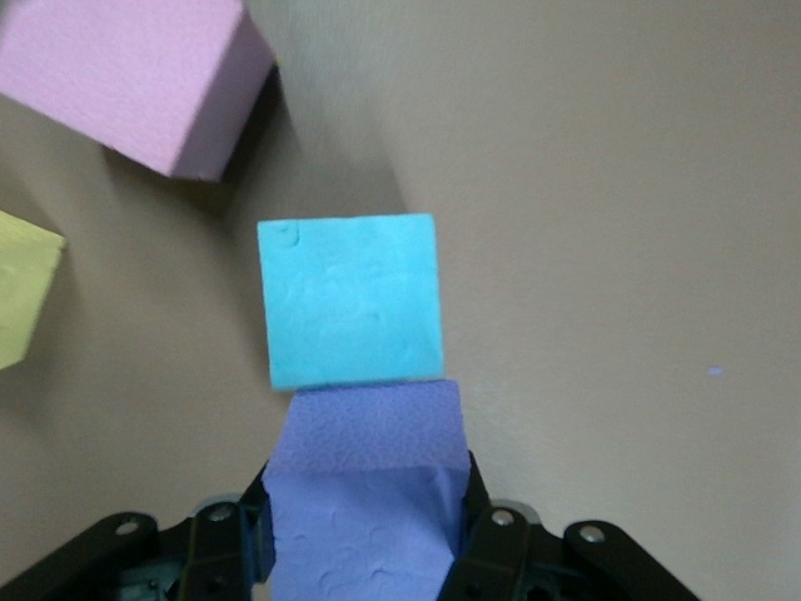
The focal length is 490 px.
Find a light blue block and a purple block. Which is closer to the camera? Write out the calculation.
Light blue block: at (352, 284), depth ≈ 17.1 cm
Purple block: at (368, 472), depth ≈ 12.7 cm
Depths: 12.7 < 17.1
Closer: purple block
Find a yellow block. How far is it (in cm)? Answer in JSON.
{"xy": [29, 247], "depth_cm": 19.5}
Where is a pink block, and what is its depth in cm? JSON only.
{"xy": [157, 78], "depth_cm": 15.2}
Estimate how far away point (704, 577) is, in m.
0.283
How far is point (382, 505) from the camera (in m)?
0.129
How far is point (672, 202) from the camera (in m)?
0.237
